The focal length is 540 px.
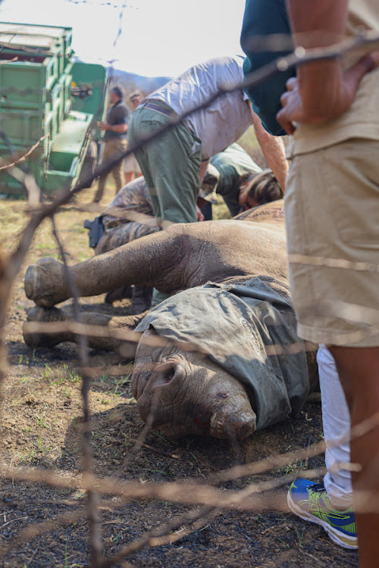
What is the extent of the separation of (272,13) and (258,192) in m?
3.16

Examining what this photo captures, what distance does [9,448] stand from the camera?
2.32m

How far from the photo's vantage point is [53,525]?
64.0 inches

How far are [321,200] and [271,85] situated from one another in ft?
2.52

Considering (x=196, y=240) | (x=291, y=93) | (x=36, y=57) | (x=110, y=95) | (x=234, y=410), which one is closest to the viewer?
(x=291, y=93)

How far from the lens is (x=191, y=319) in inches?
93.1

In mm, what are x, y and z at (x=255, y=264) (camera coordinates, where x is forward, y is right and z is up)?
(3229, 390, 115)

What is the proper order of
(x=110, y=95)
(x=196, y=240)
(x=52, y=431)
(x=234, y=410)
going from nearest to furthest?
1. (x=234, y=410)
2. (x=52, y=431)
3. (x=196, y=240)
4. (x=110, y=95)

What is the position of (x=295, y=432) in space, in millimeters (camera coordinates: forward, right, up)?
(2594, 509, -712)

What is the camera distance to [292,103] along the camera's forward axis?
1.17 m

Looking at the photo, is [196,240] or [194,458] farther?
[196,240]

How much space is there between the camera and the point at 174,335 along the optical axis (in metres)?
2.29

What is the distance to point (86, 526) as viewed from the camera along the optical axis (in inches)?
70.1

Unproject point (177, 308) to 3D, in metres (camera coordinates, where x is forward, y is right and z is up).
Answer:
(2.45, -0.05, -0.11)

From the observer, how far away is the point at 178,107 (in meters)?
3.74

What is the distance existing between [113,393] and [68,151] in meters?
6.11

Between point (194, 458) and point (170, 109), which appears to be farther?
point (170, 109)

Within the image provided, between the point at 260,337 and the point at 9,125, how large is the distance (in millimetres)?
6844

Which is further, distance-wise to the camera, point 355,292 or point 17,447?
point 17,447

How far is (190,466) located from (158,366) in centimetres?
44

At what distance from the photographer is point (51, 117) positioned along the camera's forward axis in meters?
8.31

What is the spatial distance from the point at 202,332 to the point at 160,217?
190 centimetres

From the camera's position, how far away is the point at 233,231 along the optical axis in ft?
11.5
